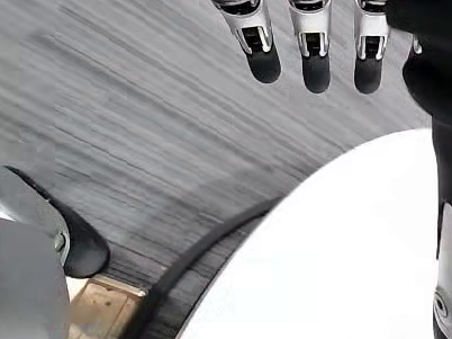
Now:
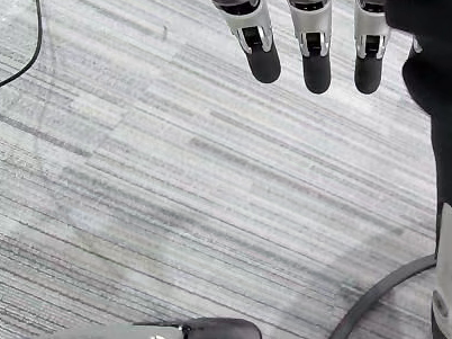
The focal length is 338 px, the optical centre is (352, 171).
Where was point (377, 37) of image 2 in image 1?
on the gripper
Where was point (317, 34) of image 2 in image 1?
on the gripper
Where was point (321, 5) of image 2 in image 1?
on the gripper
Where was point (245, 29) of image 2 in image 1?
on the gripper
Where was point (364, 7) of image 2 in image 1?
on the gripper
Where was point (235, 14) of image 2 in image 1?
on the gripper
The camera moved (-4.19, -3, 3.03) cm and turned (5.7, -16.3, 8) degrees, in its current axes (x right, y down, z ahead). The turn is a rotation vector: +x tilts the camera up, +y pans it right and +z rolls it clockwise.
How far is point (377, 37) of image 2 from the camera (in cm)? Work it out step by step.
In image 1: it moves with the camera, so can't triangulate
Estimated depth ≈ 16.1 cm
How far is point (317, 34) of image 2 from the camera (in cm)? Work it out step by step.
In image 1: it moves with the camera, so can't triangulate
Estimated depth ≈ 16.0 cm
